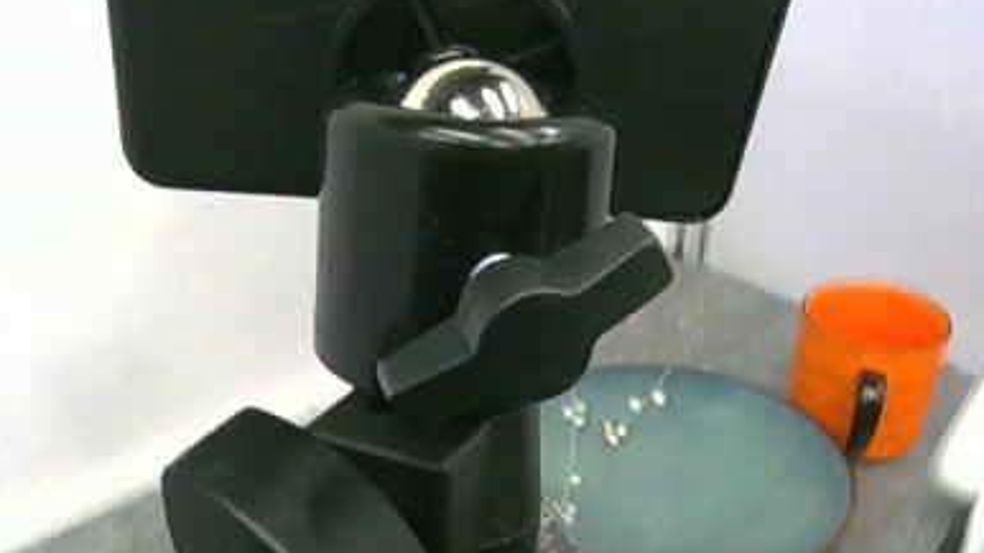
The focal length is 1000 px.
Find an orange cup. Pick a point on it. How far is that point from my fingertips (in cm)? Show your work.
Where the fingertips would meet: at (442, 523), depth ≈ 14.9 cm
Orange cup: at (888, 380), depth ≈ 57.8 cm
Forward = object depth - fingertip depth = 57.8 - 14.9 = 42.9 cm
Right of the fingertips ≈ 25.4 cm
Down from the fingertips ≈ -2.9 cm
Total distance = sqrt(forward^2 + right^2 + down^2) = sqrt(42.9^2 + 25.4^2 + (-2.9)^2) = 49.9 cm
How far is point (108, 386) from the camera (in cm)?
59.7
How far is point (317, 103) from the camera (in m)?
0.11
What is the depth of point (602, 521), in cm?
56.5
